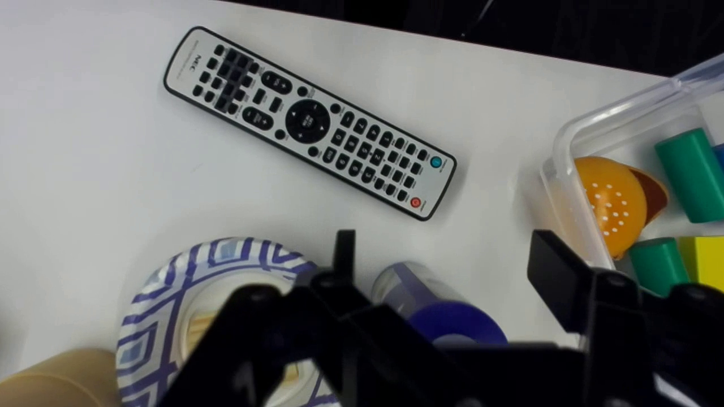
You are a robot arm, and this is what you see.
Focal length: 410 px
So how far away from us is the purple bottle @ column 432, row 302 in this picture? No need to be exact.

I'd say 172mm.

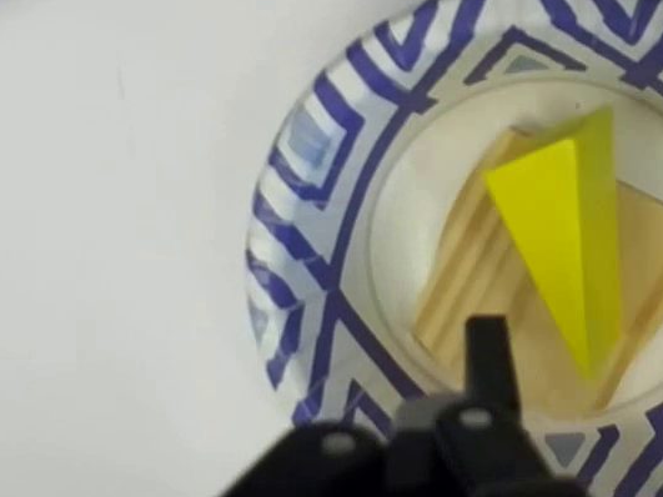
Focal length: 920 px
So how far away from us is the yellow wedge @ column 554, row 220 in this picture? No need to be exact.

I'd say 223mm.

